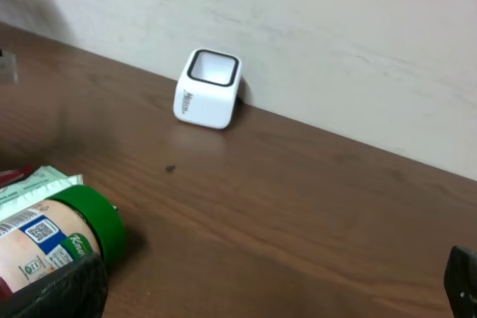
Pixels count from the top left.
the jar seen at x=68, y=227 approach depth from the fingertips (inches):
4.3
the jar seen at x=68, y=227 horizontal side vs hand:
left
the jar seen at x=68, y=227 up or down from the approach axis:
down
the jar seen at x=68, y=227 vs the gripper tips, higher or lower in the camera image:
higher
